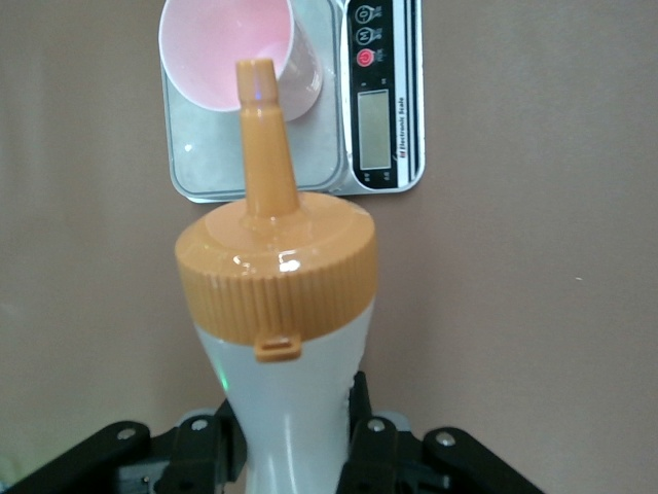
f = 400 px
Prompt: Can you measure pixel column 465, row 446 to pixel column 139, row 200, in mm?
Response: 365 mm

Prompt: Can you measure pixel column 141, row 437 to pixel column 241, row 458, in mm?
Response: 33 mm

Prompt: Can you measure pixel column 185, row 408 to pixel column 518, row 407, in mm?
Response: 305 mm

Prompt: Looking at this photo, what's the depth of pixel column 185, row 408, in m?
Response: 0.395 m

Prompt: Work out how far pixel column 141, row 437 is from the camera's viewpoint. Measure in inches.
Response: 4.3 in

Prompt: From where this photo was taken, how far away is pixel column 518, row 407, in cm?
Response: 29.7 cm

